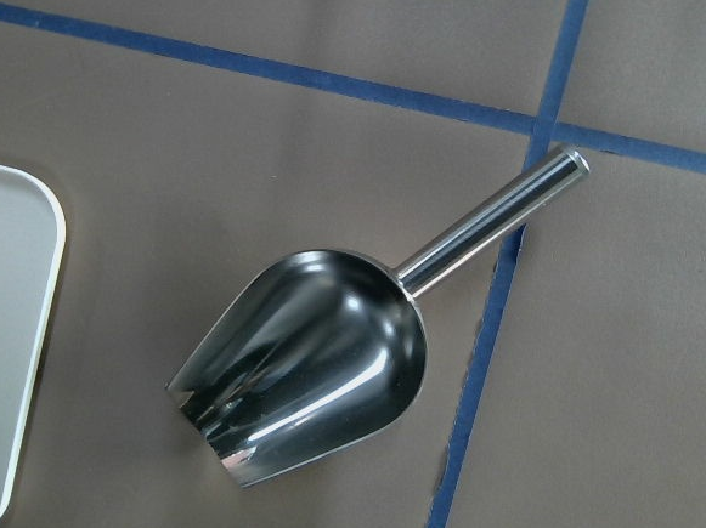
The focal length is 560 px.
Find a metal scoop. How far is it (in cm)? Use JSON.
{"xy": [310, 364], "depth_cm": 28.8}
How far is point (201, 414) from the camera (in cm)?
31.6
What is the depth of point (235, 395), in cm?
30.3
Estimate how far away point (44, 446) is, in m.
0.335
